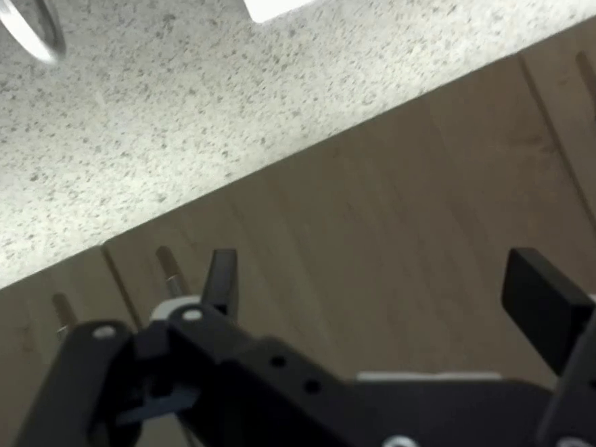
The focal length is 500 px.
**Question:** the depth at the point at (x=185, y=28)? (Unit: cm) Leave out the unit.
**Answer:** 71.2

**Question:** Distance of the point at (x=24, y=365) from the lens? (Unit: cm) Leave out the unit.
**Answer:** 40.1

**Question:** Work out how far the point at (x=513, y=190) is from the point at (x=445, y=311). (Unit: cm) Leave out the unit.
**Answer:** 12.6

